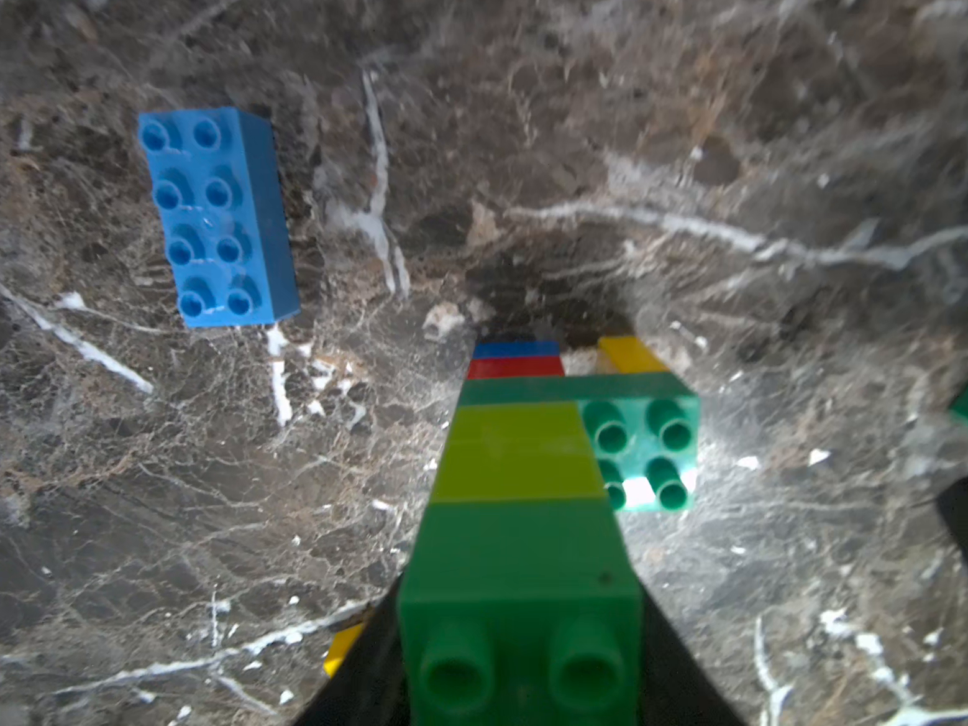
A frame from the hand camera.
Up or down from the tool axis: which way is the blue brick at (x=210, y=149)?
up
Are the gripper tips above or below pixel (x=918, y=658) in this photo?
above
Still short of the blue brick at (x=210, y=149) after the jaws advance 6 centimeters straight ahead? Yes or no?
yes
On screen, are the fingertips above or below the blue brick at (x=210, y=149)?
below
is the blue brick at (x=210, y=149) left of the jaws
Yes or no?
yes
